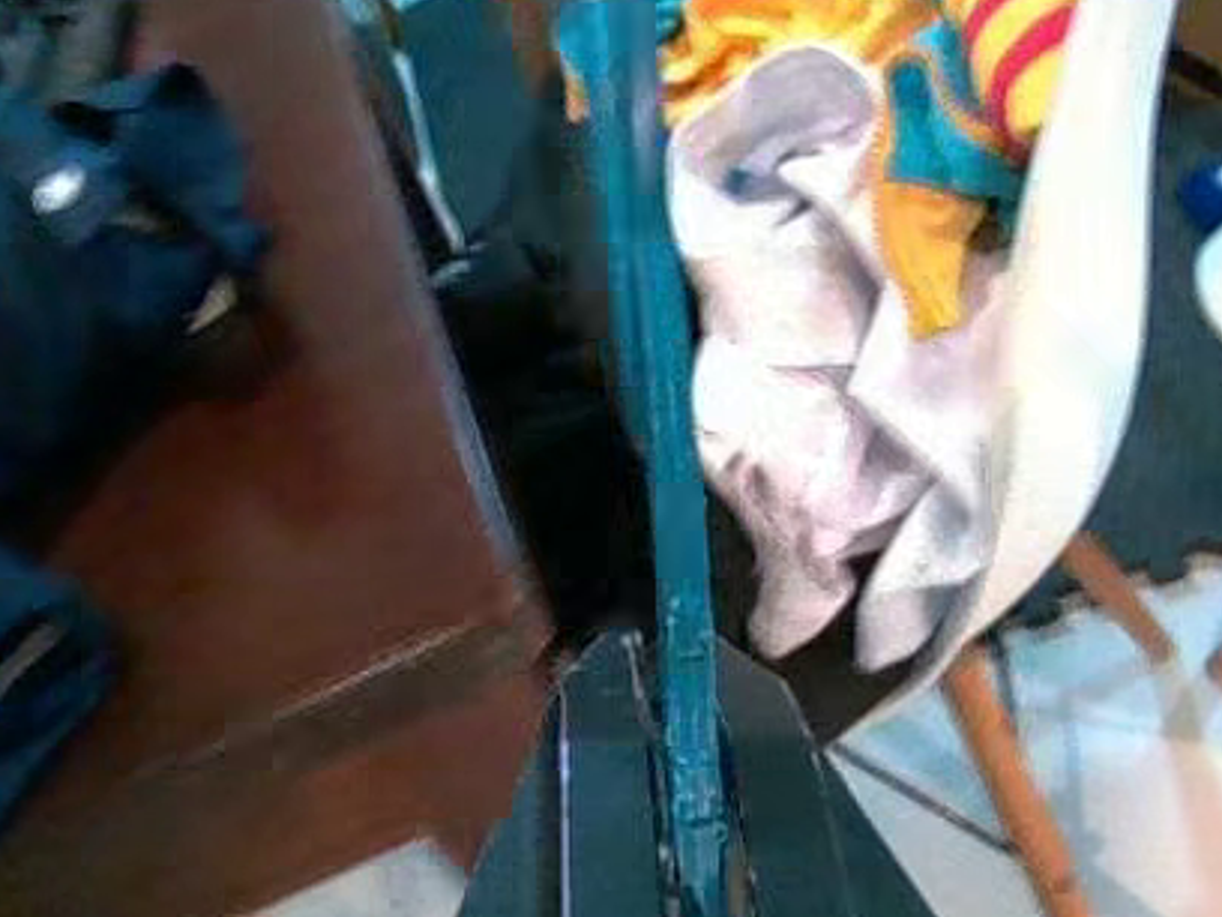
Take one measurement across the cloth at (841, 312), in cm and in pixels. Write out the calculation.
Real size ≈ 23.1 cm
Edges: (809, 45), (884, 664)
Size in the image = √((884 - 809)² + (664 - 45)²) = 624 px
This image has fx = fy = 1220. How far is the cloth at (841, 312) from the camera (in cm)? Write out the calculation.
Depth = focal length × real size / size in the image = 1220 × 23.1 / 624 = 45.2 cm
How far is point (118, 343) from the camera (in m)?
0.354
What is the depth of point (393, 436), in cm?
30.4
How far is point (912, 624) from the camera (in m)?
0.466
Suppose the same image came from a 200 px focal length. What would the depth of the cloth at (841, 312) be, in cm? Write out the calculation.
Depth = focal length × real size / size in the image = 200 × 23.1 / 624 = 7.4 cm
